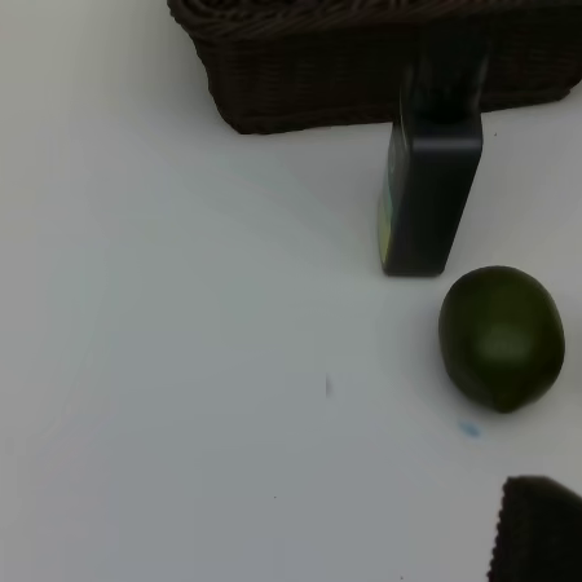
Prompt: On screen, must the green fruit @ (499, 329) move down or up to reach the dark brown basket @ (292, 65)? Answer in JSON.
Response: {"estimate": "up"}

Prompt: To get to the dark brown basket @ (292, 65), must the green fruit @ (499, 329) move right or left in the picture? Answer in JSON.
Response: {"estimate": "left"}

